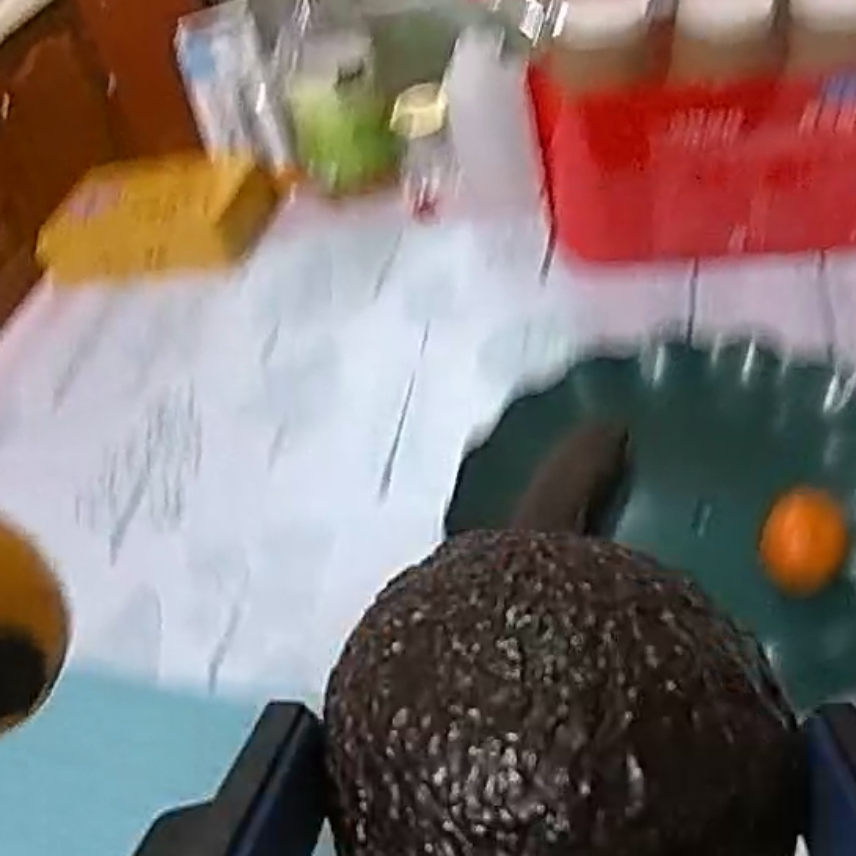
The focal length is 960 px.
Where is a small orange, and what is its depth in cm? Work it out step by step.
Pixel: (804, 545)
Edges: (782, 587), (829, 493)
Size in the image = √((829 - 782)² + (587 - 493)²) = 105 px
Actual size ≈ 4.8 cm
Depth = focal length · actual size / size in the image = 960 · 4.8 / 105 = 43.9 cm
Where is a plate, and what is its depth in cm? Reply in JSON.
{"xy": [734, 424], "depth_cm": 50.4}
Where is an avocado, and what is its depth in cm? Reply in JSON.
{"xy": [569, 778], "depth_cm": 10.1}
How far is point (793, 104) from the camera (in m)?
0.506
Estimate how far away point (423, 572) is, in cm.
12.5
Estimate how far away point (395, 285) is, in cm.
64.4
